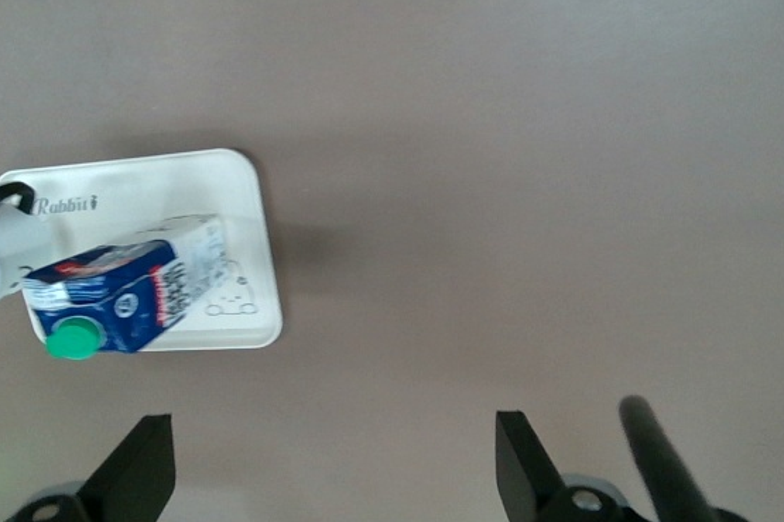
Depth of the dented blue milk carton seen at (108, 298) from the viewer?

Around 15 inches.

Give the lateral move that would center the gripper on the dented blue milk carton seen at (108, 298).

7 inches left.

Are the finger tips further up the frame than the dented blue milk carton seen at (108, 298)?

No.

